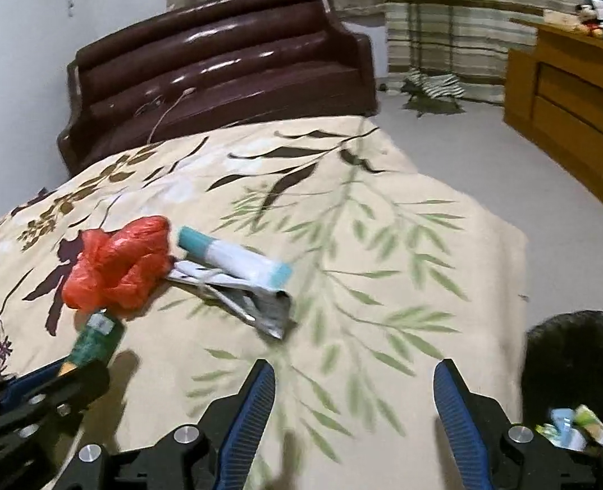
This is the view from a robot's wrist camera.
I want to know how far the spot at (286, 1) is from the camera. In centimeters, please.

The depth is 201 cm.

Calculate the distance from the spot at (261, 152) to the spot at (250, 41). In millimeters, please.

I'd say 2141 mm.

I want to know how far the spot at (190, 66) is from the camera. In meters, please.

I'd say 2.02 m.

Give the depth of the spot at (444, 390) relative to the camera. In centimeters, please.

10 cm, roughly.

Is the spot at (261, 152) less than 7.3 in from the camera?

Nope

